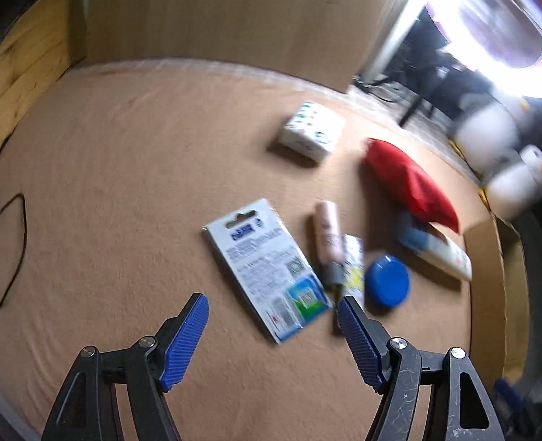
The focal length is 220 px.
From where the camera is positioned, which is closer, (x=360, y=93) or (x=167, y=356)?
(x=167, y=356)

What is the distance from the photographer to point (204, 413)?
0.359 ft

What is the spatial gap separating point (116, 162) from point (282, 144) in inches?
6.80

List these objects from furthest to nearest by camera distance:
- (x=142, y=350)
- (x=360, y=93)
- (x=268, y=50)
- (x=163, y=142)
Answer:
(x=360, y=93) > (x=268, y=50) > (x=163, y=142) > (x=142, y=350)

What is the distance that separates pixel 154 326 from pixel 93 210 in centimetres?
11.8

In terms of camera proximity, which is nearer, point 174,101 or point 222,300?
point 222,300

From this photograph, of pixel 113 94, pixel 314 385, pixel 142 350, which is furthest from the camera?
pixel 113 94

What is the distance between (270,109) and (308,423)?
0.32 meters

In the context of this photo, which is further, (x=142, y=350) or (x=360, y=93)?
(x=360, y=93)

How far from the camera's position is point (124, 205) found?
16.4 cm

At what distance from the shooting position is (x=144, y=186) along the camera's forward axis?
175 mm

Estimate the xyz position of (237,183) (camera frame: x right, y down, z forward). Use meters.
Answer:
(-0.030, -0.033, 0.195)

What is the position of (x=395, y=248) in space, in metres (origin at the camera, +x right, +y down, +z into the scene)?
(0.128, 0.027, 0.202)

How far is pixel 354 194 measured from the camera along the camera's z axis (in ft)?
0.72

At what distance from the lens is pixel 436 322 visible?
0.17m

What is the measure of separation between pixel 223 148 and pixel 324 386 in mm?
230

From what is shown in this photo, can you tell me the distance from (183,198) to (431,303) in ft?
0.89

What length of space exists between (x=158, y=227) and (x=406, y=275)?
223 mm

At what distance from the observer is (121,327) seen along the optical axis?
124 millimetres

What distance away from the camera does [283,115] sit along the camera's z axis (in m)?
0.25

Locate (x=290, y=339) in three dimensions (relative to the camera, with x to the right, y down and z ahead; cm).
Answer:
(1.4, 8.7, 14.7)

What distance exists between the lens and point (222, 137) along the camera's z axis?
0.22 m

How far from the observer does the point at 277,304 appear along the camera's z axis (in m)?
0.15
